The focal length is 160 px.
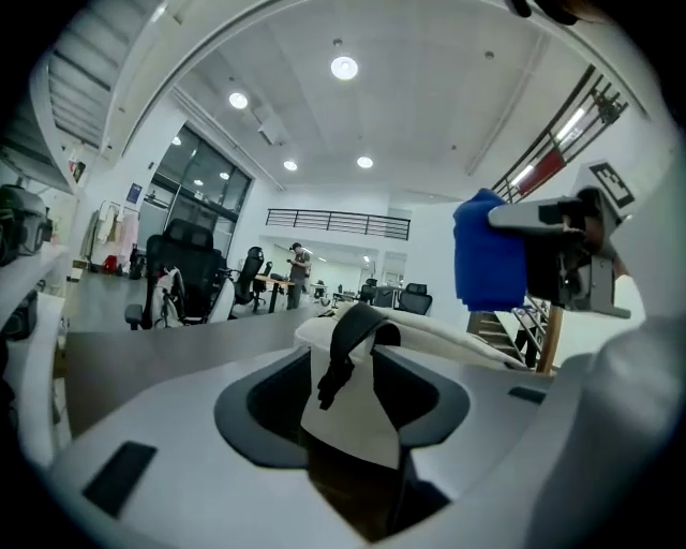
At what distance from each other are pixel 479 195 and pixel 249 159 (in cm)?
711.3

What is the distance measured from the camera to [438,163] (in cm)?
467.0

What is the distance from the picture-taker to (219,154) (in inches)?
154.78

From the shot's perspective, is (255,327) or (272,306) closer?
(255,327)

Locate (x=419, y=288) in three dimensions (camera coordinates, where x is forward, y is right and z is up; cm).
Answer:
(232.5, 116.4, -31.3)

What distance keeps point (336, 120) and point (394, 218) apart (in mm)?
3842

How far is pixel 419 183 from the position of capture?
566.1cm

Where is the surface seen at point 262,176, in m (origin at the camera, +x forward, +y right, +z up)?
(5.691, -3.348, 3.794)

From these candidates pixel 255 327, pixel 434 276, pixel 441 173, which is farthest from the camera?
pixel 441 173

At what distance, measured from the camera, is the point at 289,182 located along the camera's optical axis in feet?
22.722

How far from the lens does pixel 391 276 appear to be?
583.0 cm

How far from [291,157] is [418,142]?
15.547 ft

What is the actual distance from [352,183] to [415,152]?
9.133 ft

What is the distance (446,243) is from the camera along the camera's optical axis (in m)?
1.984

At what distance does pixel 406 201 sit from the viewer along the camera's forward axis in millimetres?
5876

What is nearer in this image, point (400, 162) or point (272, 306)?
point (272, 306)

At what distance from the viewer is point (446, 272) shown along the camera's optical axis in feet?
6.040
